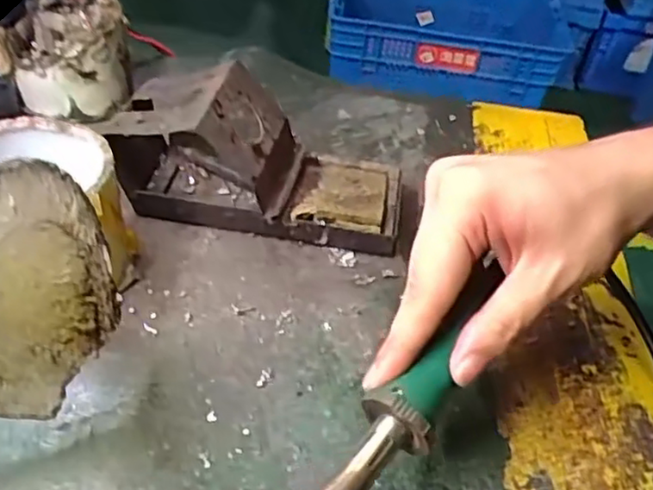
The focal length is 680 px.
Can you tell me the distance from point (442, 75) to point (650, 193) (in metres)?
1.372

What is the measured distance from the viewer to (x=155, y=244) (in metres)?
0.407

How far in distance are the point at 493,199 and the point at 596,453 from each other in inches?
5.90

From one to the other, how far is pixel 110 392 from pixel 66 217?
123mm

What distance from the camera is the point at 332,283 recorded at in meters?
0.396

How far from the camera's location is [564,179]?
0.278m

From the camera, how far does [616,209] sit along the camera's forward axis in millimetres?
281

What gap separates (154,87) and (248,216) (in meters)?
0.100

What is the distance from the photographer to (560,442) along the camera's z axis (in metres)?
0.335

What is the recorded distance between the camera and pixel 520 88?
164.0 cm

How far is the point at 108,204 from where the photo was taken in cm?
37.4

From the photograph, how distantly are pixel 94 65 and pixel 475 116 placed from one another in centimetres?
28.7

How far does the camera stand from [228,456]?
312 millimetres

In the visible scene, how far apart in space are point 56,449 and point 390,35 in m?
1.370

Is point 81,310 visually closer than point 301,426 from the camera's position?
Yes

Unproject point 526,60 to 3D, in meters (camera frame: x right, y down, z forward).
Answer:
(0.469, -0.430, 1.595)

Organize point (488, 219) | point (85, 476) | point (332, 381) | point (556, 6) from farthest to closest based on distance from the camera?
point (556, 6), point (332, 381), point (85, 476), point (488, 219)

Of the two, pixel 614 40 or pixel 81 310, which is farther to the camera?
pixel 614 40

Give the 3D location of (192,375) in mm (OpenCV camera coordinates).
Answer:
(-67, 66, 342)

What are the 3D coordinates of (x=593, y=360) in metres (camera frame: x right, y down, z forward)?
(0.147, 0.063, 0.374)

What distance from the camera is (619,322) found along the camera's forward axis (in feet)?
1.293

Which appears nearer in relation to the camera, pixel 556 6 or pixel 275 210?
pixel 275 210

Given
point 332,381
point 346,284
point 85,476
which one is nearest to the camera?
point 85,476
